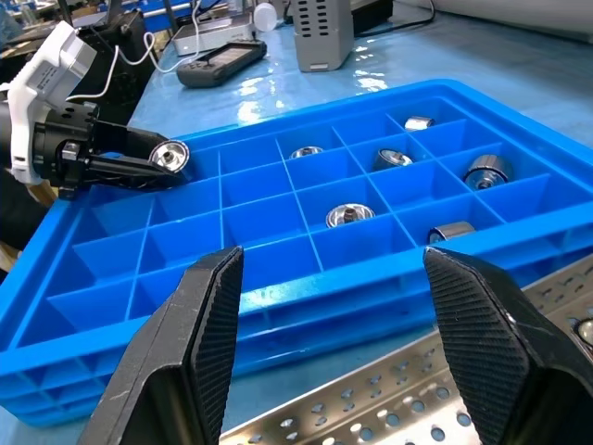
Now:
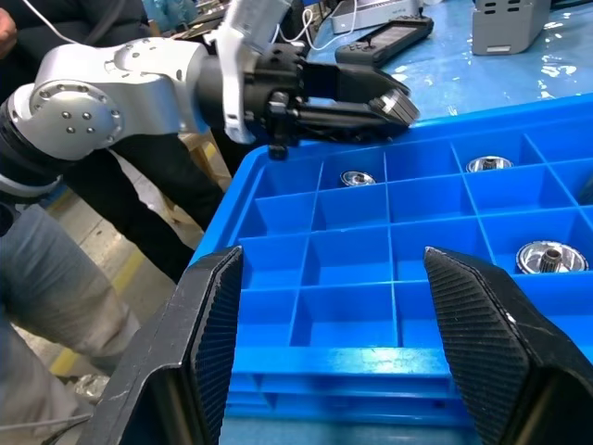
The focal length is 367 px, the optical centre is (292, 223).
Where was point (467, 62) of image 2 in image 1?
[297, 77]
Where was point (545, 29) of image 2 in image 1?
[353, 51]
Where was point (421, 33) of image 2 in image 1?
[256, 54]
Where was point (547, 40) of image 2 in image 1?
[356, 59]
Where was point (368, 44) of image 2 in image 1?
[207, 62]
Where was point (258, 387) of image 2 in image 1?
[93, 372]
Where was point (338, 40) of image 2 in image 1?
[184, 61]
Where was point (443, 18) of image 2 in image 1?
[276, 42]
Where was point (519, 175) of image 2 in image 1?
[326, 157]
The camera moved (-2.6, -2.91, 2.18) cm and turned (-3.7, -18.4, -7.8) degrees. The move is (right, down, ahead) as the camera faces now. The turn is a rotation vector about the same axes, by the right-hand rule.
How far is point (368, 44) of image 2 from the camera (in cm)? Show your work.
Same point in image 1: (207, 62)
Lens distortion: small
Without the rotation = (207, 62) rotated by (3.7, 18.4, 7.8) degrees = (350, 33)
Parallax in x = 350 - 368 = -18 px
Pixels from centre = 350 - 292 = 58 px
Depth = (focal length * move right - pixels from centre * move ahead) / parallax = (367 * (-2.6) - 58 * 2.18) / (-18) = (-954.2 - 126.44) / (-18) = -1080.64 / (-18) = 60.0 cm
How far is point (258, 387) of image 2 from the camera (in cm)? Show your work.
Same point in image 1: (93, 372)
Lens distortion: small
Without the rotation = (93, 372) rotated by (3.7, 18.4, 7.8) degrees = (215, 313)
Parallax in y = 313 - 387 = -74 px
Pixels from centre = 313 - 223 = 90 px
Depth = (focal length * move down - pixels from centre * move ahead) / parallax = (367 * (-2.91) - 90 * 2.18) / (-74) = (-1067.97 - 196.2) / (-74) = -1264.17 / (-74) = 17.1 cm
